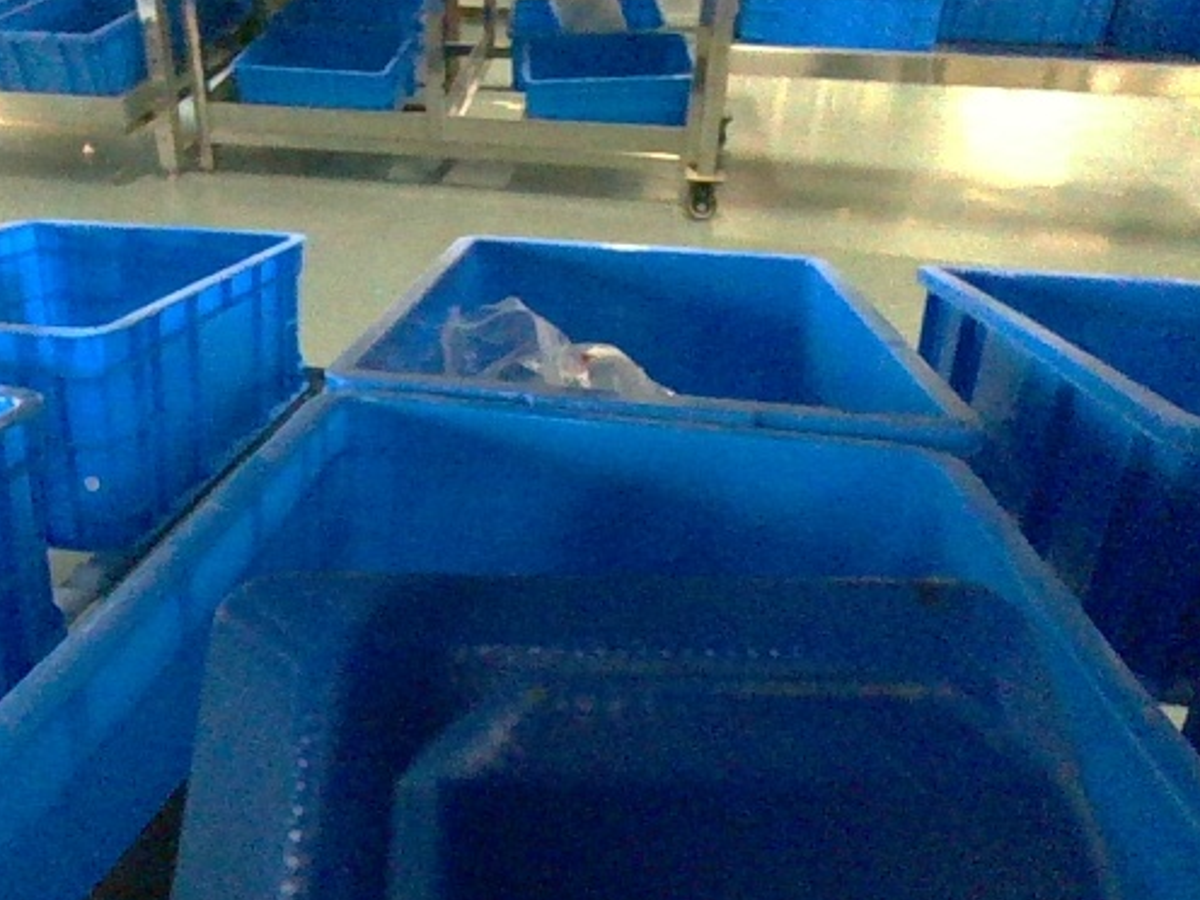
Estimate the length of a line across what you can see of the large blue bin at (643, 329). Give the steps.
True span ≈ 34.1 cm
Edges: (398, 303), (917, 360)
Apparent span = √((917 − 398)² + (360 − 303)²) = 522 px
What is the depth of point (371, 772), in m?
0.07
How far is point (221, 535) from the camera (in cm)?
37.3
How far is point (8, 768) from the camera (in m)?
0.25
